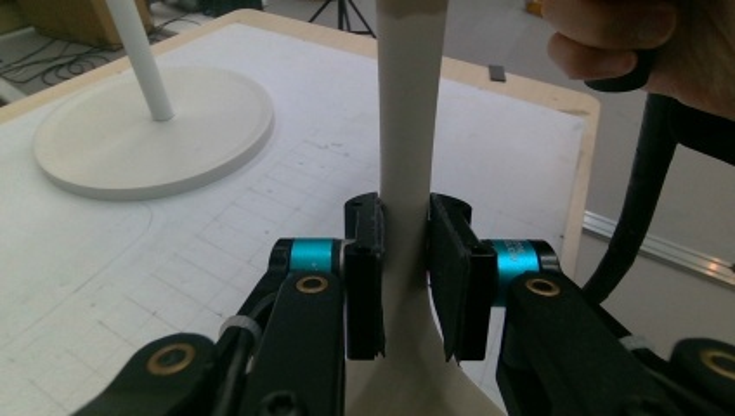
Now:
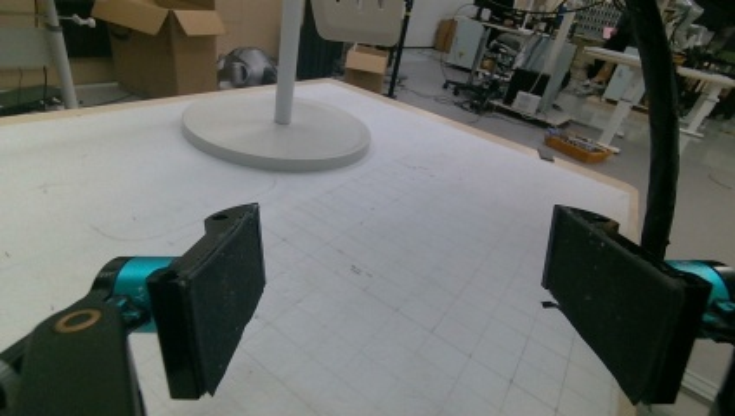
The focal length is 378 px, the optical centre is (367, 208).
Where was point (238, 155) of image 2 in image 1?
[102, 191]
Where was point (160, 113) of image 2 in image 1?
[13, 135]
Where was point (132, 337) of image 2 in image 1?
out of view
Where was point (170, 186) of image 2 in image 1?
[19, 261]
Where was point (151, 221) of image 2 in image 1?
out of view
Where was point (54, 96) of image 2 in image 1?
out of view
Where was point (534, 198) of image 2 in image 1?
[467, 159]
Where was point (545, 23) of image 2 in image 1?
out of view
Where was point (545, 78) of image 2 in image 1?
out of view
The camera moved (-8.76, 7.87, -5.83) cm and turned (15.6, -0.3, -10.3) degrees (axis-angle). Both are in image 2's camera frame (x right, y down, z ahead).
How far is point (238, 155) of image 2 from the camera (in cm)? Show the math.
Match in image 1: (102, 191)
Lens distortion: small
With the camera's turn undone = (102, 191) rotated by (-15.6, 0.3, 10.3) degrees = (101, 247)
Shift in x = 101 - 238 = -137 px
Pixels from centre = 101 - 367 = -266 px
Depth = (focal length · move right - pixels from centre · move ahead) / shift = (378 · (-8.76) - (-266) · (-5.83)) / (-137) = (-3311.28 - 1550.78) / (-137) = -4862.06 / (-137) = 35.5 cm
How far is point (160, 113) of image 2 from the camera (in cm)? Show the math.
Match in image 1: (13, 135)
Lens distortion: small
With the camera's turn undone = (13, 135) rotated by (-15.6, 0.3, 10.3) degrees = (38, 179)
Shift in x = 38 - 160 = -122 px
Pixels from centre = 38 - 367 = -329 px
Depth = (focal length · move right - pixels from centre · move ahead) / shift = (378 · (-8.76) - (-329) · (-5.83)) / (-122) = (-3311.28 - 1918.07) / (-122) = -5229.35 / (-122) = 42.9 cm
